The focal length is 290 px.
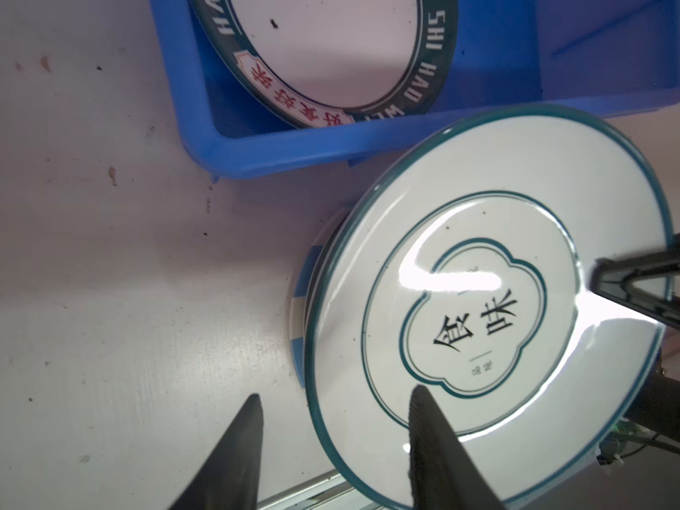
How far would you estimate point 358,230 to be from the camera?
0.116 metres

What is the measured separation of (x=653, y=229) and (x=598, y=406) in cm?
10.4

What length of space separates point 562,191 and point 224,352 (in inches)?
8.57

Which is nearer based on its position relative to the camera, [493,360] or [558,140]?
[558,140]

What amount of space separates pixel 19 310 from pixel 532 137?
276mm

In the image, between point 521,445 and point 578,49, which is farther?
point 578,49

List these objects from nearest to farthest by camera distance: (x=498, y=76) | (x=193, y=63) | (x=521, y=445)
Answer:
(x=193, y=63), (x=521, y=445), (x=498, y=76)

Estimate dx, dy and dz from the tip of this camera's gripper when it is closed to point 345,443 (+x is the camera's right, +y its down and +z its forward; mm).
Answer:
(10, 35, 44)

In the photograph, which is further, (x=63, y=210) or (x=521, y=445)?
(x=521, y=445)

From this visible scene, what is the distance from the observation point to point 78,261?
0.521 ft

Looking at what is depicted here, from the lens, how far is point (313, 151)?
0.116 metres

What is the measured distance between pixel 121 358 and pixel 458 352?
20.3 centimetres

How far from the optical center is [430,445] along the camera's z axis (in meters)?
0.077

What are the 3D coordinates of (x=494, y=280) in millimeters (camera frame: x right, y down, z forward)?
(80, 12, 157)

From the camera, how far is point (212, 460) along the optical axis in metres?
0.066

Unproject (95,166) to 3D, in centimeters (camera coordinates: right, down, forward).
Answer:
(-14.6, -5.0, 15.9)

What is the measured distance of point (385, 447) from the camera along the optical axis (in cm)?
14.9

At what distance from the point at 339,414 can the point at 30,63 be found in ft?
0.786

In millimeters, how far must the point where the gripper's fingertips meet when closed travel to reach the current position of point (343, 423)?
49

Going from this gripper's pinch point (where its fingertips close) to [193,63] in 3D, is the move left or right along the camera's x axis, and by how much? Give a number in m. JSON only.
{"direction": "left", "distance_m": 0.044}

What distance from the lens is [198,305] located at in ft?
0.620

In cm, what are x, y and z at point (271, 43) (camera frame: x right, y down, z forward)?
(-4.4, -12.7, 17.9)

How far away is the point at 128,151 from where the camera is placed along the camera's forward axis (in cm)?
16.5

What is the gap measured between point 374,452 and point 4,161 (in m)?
0.245

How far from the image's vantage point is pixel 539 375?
0.183 m

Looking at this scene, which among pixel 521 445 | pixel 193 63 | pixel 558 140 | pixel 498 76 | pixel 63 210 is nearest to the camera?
pixel 193 63

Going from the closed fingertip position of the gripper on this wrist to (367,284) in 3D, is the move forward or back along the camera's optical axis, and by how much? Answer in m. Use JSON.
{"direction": "forward", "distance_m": 0.033}
